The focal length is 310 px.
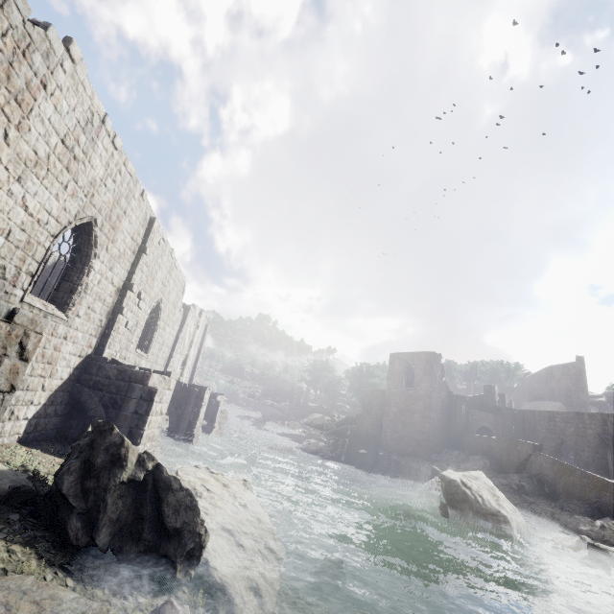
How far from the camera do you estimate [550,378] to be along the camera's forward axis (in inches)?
2421

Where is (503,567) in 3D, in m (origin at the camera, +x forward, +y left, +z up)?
(14.25, -9.11, -12.09)

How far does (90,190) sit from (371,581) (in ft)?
51.7

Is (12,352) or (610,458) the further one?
(610,458)

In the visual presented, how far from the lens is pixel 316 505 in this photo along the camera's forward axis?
1711 centimetres

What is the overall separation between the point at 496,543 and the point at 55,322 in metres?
21.0

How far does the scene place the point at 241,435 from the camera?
3130 cm

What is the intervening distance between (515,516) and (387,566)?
33.9 feet

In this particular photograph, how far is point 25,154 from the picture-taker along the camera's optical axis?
7.08 meters

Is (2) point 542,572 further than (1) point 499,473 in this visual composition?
No

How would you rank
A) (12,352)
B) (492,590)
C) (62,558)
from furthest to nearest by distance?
(492,590)
(62,558)
(12,352)

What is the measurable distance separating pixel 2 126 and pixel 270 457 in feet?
86.8

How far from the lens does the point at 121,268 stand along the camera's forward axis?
12.5m

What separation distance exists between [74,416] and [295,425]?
3152 centimetres

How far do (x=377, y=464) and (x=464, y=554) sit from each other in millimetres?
15463

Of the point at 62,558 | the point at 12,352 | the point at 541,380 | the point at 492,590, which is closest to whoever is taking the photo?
the point at 12,352

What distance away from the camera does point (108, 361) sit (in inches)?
464

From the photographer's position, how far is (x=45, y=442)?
31.0ft

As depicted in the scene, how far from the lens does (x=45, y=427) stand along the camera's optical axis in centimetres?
1014

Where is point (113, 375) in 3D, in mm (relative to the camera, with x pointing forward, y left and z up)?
(11523, 7256, -2575)

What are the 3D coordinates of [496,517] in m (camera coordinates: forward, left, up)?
(15.55, -9.60, -10.67)

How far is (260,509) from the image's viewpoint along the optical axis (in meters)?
10.9
